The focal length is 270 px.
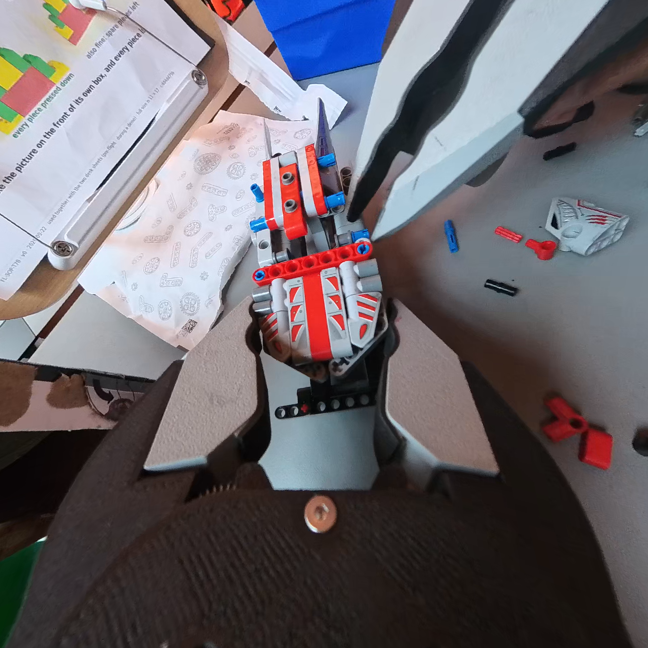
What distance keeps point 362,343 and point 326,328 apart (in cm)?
1.6

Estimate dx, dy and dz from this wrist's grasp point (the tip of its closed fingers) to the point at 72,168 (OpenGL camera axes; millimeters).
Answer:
(-196, 106, -60)

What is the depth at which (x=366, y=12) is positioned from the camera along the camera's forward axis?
0.250 m

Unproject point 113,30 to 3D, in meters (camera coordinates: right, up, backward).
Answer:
(-0.172, 0.239, -0.222)

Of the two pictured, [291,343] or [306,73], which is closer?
[291,343]

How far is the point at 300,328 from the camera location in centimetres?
11.1

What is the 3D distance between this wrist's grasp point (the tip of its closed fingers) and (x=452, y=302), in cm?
8.0

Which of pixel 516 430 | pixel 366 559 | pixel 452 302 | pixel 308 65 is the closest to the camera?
pixel 366 559

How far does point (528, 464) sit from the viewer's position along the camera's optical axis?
61 millimetres

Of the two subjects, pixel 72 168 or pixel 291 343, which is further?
pixel 72 168

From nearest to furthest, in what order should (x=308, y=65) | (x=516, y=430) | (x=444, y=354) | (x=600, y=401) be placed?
1. (x=516, y=430)
2. (x=444, y=354)
3. (x=600, y=401)
4. (x=308, y=65)

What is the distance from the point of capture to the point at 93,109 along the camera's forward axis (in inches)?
8.56

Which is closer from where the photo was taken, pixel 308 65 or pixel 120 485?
pixel 120 485

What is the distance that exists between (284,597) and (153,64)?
0.359m

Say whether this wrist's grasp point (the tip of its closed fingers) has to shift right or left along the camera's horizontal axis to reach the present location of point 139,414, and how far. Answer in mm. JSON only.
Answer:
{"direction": "left", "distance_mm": 49}

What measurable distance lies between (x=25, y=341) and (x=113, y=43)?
0.323 meters

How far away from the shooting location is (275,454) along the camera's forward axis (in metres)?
0.169

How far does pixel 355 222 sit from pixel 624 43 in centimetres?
9.5

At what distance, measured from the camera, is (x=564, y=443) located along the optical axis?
124 millimetres

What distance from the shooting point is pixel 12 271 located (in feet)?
0.652

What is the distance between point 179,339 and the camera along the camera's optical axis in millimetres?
226

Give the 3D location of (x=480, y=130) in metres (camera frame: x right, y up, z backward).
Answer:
(0.054, 0.067, -0.094)

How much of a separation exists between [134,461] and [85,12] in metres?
0.345

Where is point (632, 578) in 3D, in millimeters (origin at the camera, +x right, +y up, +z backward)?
(117, -96, -103)

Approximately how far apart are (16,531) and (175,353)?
140mm

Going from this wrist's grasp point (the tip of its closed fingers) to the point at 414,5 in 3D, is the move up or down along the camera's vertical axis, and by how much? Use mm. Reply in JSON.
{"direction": "up", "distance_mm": 108}

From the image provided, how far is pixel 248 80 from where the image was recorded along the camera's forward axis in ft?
1.060
